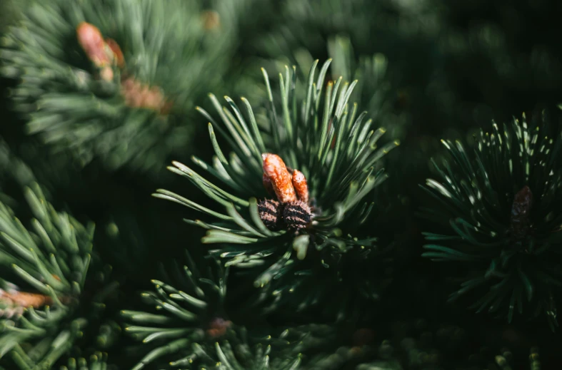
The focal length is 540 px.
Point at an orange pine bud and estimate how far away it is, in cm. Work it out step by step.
Pixel: (278, 177)
Edges: (267, 153), (290, 201)
Span in pixels = √((290 - 267)² + (201 - 153)²) = 53 px
True span ≈ 1.4 cm
Depth = focal length · true span / span in pixels = 540 · 1.4 / 53 = 14.3 cm
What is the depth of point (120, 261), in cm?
17.8
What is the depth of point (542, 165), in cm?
14.8
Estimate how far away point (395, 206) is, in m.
0.165
